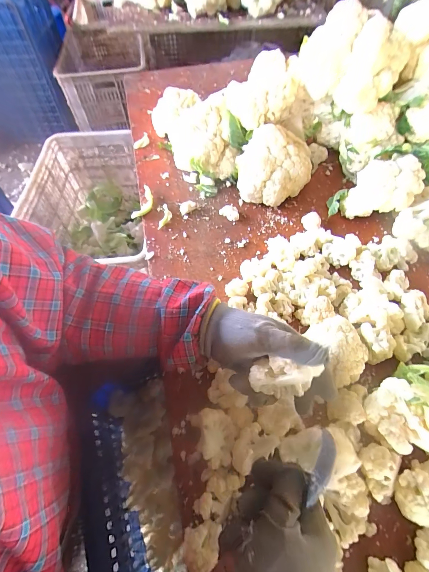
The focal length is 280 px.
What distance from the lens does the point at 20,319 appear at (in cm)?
22.3

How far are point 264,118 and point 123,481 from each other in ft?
2.418

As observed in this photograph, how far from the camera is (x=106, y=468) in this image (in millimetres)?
475

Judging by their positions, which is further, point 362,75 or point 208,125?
point 208,125

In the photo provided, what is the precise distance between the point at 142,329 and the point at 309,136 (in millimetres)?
610

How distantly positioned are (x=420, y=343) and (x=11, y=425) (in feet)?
1.574

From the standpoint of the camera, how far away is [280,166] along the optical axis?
52.8 centimetres

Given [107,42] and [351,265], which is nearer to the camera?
[351,265]

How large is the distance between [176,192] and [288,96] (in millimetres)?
289

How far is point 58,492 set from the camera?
0.238m

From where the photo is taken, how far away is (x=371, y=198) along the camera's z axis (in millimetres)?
509

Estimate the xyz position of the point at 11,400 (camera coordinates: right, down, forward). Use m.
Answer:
(-0.164, 0.093, 0.229)

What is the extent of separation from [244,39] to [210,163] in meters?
0.982

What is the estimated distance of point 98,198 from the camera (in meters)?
0.973

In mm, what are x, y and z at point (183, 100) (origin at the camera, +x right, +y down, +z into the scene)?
(-72, -434, 665)

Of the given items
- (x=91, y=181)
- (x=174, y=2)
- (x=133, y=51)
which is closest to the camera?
(x=91, y=181)

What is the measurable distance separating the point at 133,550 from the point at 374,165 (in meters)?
0.784

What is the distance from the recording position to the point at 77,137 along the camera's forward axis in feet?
2.855

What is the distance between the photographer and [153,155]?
69.0 cm

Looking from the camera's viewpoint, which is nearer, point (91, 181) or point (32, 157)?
point (91, 181)

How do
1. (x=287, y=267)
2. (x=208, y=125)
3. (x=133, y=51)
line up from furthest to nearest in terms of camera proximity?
1. (x=133, y=51)
2. (x=208, y=125)
3. (x=287, y=267)

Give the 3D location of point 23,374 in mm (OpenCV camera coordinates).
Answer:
(-151, 70, 224)

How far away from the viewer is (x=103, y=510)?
0.418 m
